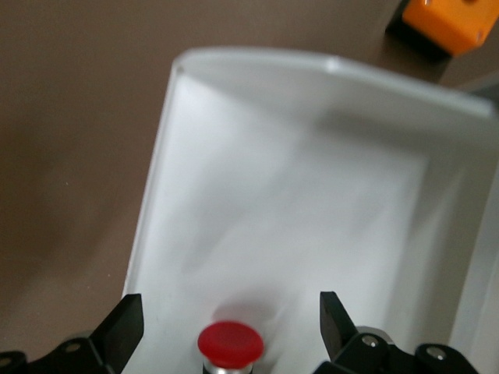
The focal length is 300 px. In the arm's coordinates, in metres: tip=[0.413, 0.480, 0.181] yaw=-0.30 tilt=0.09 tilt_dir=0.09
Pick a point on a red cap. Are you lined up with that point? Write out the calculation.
Red cap: pixel (231, 344)
Spot straight below the gripper: (229, 265)
Gap right in the picture ≈ 0.000 m
Gap up in the picture ≈ -0.052 m
Picture right, in the arm's axes = (cos(yaw), sin(yaw)) = (cos(-0.30), sin(-0.30)) = (0.955, -0.296)
Picture up, in the arm's axes = (-sin(yaw), cos(yaw)) = (0.296, 0.955)
Move = gap right × picture right + gap up × picture up = 0.000 × (0.955, -0.296) + (-0.052) × (0.296, 0.955) = (-0.015, -0.050) m
Target = tip + move = (0.413, 0.480) + (-0.015, -0.050) = (0.398, 0.430) m
Distance to move = √((-0.015)² + (-0.050)²) = 0.052 m
Lined up (within 0.02 m)? 0.052 ≥ 0.02, so no
